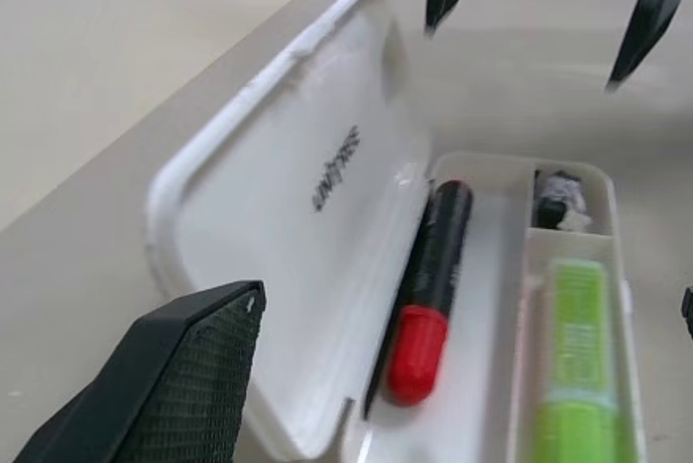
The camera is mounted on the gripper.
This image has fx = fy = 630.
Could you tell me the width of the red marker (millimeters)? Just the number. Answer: 15
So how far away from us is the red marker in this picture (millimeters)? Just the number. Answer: 215
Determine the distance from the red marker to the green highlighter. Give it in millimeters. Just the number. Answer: 61
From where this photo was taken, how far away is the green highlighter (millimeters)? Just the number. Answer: 186
